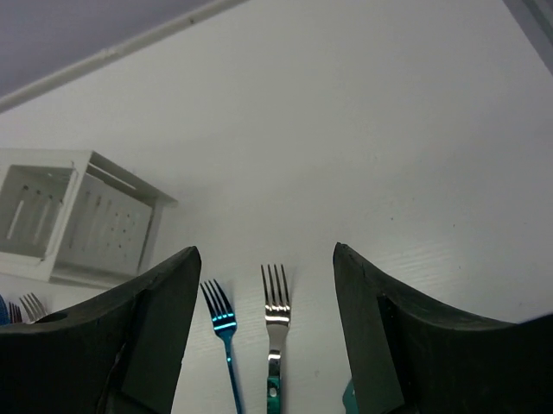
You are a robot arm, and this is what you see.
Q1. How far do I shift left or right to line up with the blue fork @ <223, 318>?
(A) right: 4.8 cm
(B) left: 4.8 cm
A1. B

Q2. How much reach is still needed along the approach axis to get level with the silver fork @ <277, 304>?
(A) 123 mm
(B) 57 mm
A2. B

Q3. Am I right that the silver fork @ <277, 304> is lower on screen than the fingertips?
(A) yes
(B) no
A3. A

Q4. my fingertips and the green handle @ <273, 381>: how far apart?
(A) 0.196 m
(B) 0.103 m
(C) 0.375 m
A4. A

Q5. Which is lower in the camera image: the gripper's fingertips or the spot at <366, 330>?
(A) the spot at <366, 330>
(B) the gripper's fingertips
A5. A

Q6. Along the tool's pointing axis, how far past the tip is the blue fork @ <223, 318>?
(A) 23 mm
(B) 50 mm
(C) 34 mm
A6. B

